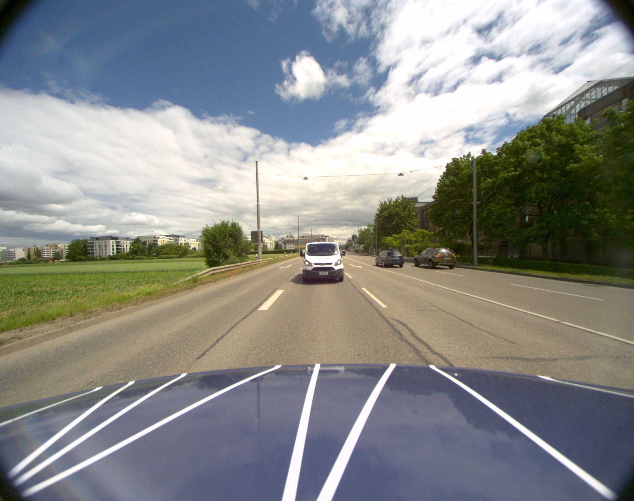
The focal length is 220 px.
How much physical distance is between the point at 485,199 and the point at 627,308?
53.0 ft

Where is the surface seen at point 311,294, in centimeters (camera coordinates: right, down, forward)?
(-24, 157, 848)

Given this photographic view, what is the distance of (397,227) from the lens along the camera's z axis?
2120 inches

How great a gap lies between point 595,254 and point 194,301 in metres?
34.1

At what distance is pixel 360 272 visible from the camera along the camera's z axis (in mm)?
15617

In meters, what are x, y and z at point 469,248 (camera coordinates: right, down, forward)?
(20.43, -0.59, 30.04)

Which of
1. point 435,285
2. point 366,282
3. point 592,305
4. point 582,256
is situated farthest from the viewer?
point 582,256

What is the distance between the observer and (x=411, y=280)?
37.5 ft

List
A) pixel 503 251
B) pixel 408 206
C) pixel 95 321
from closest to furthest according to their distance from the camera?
pixel 95 321 < pixel 503 251 < pixel 408 206

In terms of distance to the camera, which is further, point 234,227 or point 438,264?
point 438,264

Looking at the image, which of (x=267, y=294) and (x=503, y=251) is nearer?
(x=267, y=294)

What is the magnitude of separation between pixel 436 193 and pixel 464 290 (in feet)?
83.5

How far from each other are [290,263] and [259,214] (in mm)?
6933

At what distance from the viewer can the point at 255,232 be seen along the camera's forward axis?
23.3 m

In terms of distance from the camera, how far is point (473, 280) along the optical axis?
38.2ft

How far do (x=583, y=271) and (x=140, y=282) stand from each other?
34764 millimetres

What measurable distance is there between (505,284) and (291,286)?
9786 mm

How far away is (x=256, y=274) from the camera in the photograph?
1550 centimetres

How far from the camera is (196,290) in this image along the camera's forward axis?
8.92 m

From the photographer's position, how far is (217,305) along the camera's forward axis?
23.0 ft

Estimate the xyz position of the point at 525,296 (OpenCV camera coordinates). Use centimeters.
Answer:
(691, 145, 741)

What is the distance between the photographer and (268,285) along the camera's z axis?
10649mm

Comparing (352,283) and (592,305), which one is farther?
(352,283)
